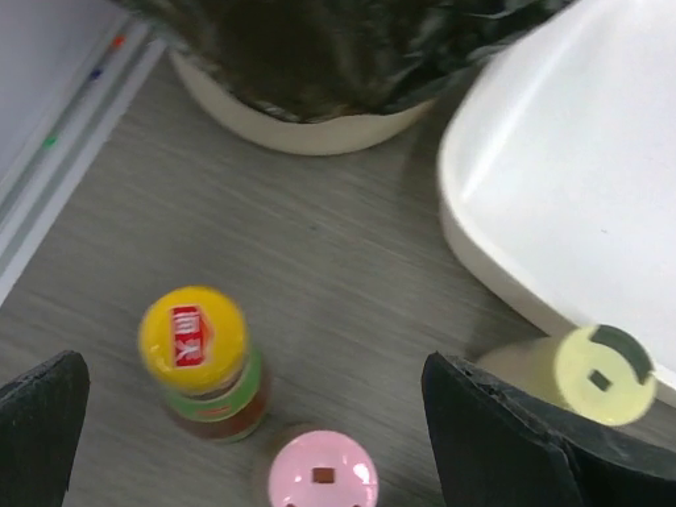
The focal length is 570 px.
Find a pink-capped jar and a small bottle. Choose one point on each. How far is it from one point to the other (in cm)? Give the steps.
Pink-capped jar: at (322, 478), depth ≈ 24.1 cm
Small bottle: at (202, 360), depth ≈ 17.1 cm
Offset across the image ≈ 7.1 cm
Depth offset = 24.1 − 17.1 = 7.0 cm
Total distance = √(offset across the image² + depth offset²) = √(7.1² + 7.0²) = 10.0 cm
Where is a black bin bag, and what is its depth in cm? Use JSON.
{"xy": [322, 50], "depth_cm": 24.7}
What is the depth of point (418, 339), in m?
0.367
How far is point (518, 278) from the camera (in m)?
0.298
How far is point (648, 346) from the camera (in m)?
0.368
